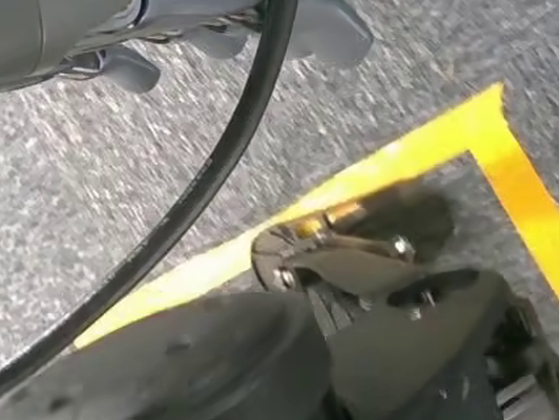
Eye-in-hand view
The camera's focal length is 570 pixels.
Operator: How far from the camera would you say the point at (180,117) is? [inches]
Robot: 26.2 in
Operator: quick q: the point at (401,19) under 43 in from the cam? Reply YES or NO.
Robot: YES
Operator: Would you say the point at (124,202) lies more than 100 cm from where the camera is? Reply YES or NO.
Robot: NO
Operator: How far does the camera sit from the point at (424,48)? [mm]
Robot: 614 mm
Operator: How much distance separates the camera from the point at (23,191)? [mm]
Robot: 746 mm
